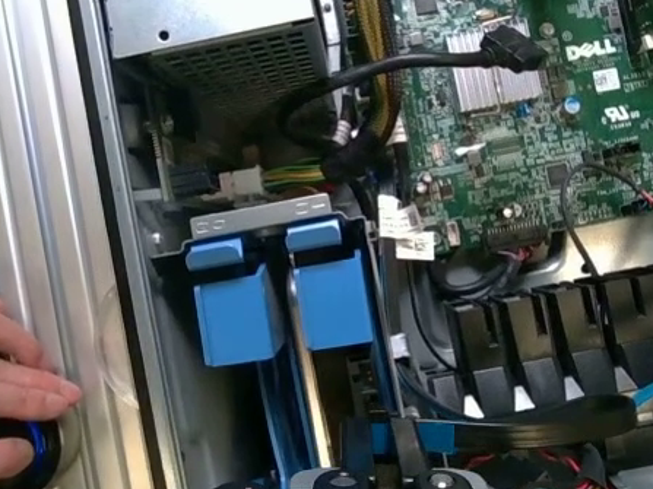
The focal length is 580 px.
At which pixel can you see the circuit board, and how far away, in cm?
(571, 111), 30.0 cm

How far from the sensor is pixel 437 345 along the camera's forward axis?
0.321m

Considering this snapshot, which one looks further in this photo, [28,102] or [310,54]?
[28,102]

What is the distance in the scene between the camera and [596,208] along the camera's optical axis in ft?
1.010

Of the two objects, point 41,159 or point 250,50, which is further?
point 41,159

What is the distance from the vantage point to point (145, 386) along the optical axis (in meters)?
0.171

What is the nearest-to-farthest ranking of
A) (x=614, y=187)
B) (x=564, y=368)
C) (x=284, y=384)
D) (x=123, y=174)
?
(x=123, y=174), (x=284, y=384), (x=564, y=368), (x=614, y=187)

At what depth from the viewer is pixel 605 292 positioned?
236 mm

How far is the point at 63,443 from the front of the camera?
33.9 cm

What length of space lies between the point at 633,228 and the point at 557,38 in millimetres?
115

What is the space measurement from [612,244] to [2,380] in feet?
1.114

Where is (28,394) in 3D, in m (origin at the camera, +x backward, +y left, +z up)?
(-0.308, 0.157, -0.079)

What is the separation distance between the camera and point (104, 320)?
13.86 inches

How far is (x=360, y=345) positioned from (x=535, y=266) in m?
0.175

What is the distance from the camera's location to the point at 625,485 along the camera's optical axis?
9.04 inches

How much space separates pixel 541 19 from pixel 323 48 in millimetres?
171

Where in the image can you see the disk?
(437,437)

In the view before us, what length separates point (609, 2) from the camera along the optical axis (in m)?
0.305

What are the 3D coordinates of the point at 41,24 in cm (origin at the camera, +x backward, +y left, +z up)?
(-35.2, 17.7, 13.7)
